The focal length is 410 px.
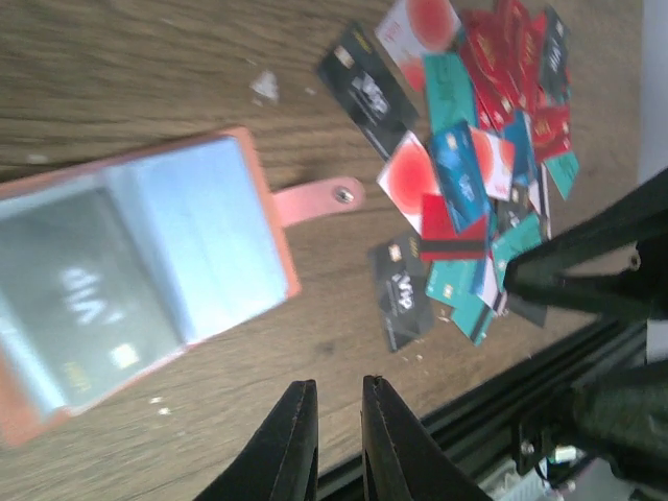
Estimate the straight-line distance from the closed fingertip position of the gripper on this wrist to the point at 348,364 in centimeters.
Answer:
20.2

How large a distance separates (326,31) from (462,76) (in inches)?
5.46

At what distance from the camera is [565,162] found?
465 millimetres

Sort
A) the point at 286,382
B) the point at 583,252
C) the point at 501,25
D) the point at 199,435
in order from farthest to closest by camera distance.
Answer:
the point at 501,25 > the point at 286,382 > the point at 199,435 > the point at 583,252

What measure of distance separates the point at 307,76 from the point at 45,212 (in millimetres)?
163

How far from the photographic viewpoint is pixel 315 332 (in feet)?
0.895

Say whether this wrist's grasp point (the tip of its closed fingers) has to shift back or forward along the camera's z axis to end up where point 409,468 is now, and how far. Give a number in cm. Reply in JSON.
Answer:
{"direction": "back", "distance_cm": 3.8}

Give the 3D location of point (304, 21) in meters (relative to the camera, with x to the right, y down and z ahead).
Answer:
(-0.021, -0.143, 0.250)

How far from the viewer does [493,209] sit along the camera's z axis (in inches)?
15.04

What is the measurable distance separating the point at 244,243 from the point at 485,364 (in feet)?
0.935

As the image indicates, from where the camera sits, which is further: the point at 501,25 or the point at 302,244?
the point at 501,25

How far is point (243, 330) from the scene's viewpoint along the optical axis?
241 mm

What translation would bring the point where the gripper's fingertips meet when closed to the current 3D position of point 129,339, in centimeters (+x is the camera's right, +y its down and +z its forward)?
(-10.0, 0.6, 9.8)

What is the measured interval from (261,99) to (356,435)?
0.790ft

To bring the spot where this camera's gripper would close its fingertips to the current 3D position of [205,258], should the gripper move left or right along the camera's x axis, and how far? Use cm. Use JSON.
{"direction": "left", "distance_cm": 7.0}

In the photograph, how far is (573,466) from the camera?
0.514 m

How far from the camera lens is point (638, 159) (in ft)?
1.967

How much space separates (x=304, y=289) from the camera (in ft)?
0.869

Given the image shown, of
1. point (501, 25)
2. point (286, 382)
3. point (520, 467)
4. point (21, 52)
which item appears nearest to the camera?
point (21, 52)

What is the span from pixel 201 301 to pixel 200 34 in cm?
14.0

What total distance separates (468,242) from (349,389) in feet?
0.548

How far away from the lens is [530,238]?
42.7 cm

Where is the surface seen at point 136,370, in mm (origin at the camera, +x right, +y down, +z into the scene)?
(-98, 56, 196)

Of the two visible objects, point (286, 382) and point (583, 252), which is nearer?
point (583, 252)

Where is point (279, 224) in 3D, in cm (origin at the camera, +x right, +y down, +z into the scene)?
(-3.5, -1.7, 24.3)

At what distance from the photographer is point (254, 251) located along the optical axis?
0.231 metres

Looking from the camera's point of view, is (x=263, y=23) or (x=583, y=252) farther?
(x=263, y=23)
